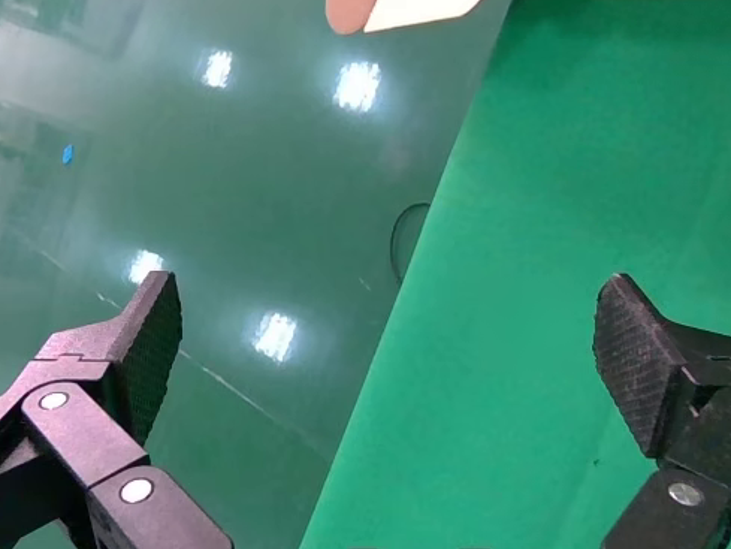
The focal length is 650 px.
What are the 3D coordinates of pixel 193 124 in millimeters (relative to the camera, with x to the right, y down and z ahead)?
(-415, -361, 1548)

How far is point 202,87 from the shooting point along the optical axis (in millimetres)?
1550

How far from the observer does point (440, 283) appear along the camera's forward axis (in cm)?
36.6

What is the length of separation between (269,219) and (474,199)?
0.99m

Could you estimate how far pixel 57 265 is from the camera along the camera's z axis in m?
1.86

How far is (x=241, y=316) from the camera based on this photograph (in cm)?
132.6

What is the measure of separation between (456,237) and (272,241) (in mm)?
971

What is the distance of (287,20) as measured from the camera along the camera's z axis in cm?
139.8

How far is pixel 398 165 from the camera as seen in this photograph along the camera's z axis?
114.7 cm

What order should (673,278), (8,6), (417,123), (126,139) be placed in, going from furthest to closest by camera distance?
(8,6), (126,139), (417,123), (673,278)

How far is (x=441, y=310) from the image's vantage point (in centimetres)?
36.3

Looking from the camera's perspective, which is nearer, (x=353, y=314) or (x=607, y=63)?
(x=607, y=63)

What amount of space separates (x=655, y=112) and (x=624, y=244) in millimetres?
64

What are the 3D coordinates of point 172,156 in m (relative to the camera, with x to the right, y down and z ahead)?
(-0.474, -0.291, 1.579)

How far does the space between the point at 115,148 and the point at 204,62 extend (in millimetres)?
396

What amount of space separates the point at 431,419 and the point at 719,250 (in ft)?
0.54

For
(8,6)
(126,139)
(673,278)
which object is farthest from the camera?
(8,6)

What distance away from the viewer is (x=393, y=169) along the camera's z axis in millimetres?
1152

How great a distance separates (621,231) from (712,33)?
0.323 feet

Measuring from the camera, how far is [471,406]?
0.34 m

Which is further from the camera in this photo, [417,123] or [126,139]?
[126,139]

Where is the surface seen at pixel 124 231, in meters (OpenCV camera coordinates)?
(-0.620, -0.112, 1.656)

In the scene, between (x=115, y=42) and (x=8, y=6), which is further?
(x=8, y=6)
